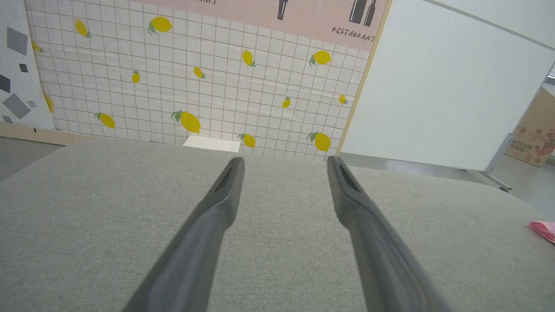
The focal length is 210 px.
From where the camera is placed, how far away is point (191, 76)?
82.0 cm

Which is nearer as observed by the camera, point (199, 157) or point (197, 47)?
point (199, 157)

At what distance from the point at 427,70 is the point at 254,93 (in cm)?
84.2

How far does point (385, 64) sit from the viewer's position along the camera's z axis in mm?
978

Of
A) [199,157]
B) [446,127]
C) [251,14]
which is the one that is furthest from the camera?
[446,127]

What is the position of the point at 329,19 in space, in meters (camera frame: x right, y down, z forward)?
(0.193, -0.467, 0.761)

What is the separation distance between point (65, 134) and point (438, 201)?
134.8 centimetres

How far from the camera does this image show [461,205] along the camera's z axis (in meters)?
0.41

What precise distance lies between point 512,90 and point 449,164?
1.640ft

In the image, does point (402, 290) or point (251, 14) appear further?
point (251, 14)

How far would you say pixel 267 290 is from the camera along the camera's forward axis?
0.667 ft

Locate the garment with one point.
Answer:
(544, 230)

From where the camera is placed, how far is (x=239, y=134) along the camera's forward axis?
948 millimetres

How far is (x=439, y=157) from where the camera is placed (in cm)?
124.9

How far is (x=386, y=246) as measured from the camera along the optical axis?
0.08m

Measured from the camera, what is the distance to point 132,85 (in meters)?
0.82

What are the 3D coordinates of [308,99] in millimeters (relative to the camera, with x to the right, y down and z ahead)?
(138, -208, 891)

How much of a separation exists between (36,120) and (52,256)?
3.514 feet
